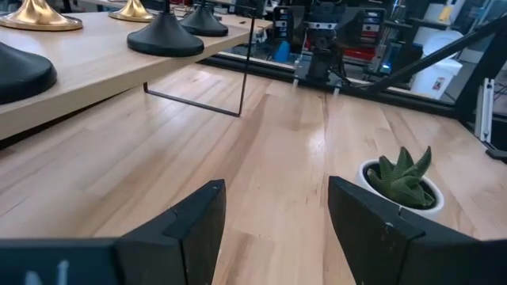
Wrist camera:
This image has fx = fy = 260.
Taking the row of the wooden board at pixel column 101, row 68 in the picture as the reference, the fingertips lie below it.
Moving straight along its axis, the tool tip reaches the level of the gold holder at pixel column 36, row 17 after 6.2 inches.
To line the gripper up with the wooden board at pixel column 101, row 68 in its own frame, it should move 4.5 inches left and 1.8 inches up.
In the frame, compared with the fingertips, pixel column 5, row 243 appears lower.
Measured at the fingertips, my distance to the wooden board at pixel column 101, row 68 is 5.8 inches.
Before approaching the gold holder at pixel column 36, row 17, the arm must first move 8.2 inches left and 3.4 inches up.
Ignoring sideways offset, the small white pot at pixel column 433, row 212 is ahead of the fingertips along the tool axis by 3.6 inches.
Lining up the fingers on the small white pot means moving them 5.7 inches right and 3.0 inches down.
